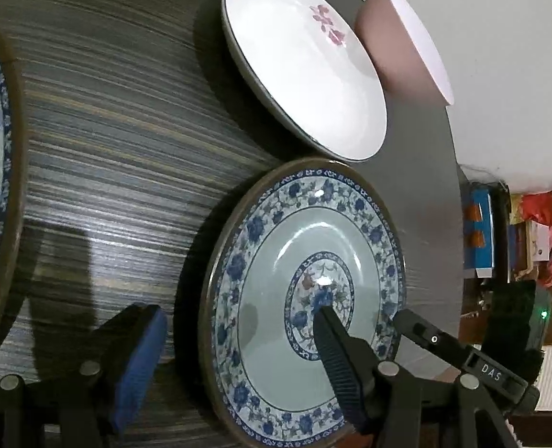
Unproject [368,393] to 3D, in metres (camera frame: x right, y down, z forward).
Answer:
(0.027, 0.046, 0.070)

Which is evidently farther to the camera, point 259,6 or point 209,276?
point 259,6

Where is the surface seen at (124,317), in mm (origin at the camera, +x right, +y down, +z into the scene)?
(-65, 41, 111)

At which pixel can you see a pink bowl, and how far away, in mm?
(393, 43), 220 mm

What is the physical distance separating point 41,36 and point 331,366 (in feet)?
0.654

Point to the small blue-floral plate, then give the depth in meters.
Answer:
(273,245), 0.161 meters

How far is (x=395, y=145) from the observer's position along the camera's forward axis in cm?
32.1

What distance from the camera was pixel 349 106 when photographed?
232mm

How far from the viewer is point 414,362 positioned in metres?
0.306

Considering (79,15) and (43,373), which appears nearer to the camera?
(43,373)

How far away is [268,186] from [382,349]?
0.166m

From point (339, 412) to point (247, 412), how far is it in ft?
0.291

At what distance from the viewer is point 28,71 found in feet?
0.285

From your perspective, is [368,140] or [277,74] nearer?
[277,74]

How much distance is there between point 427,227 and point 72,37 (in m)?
0.415

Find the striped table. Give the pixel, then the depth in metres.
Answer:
[111,130], 0.116 metres

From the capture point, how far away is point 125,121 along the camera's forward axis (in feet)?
0.396

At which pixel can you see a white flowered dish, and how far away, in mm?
(292, 62), 204 mm

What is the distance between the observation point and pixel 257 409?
13.9 cm

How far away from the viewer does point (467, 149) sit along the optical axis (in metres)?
0.797

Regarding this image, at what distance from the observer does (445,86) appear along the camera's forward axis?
0.272 m
